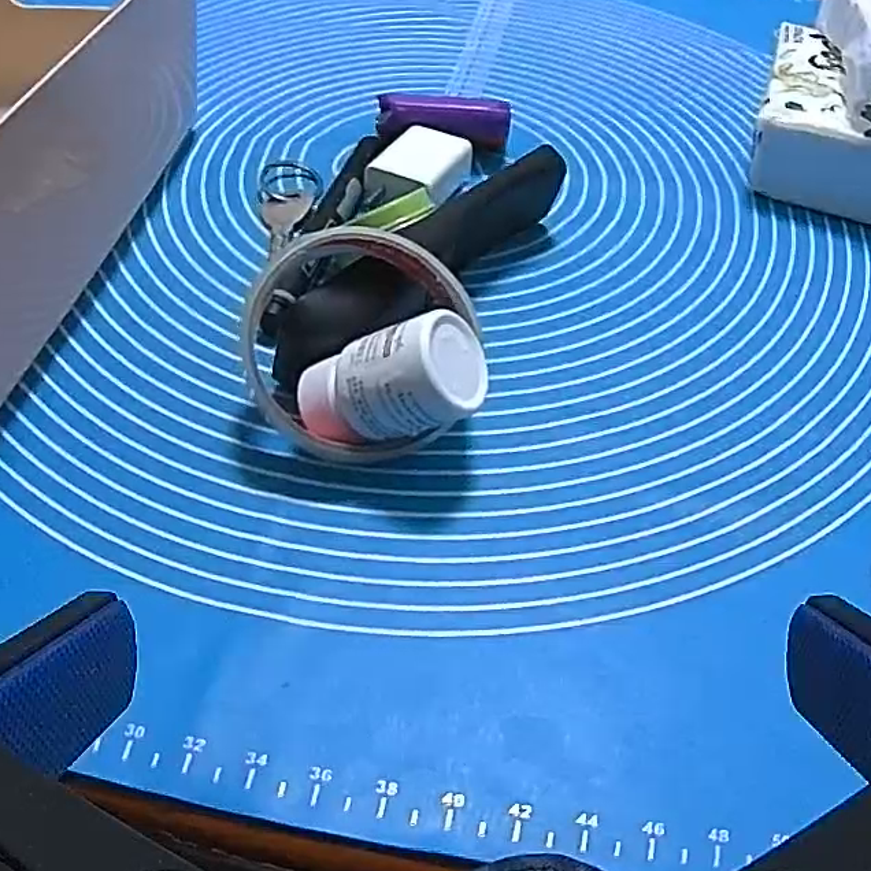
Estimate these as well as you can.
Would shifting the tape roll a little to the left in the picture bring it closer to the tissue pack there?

no

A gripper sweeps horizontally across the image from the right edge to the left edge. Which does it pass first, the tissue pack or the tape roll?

the tissue pack

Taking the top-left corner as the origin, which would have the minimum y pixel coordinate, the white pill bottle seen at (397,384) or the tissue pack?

the tissue pack

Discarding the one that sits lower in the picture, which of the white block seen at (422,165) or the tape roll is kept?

the white block

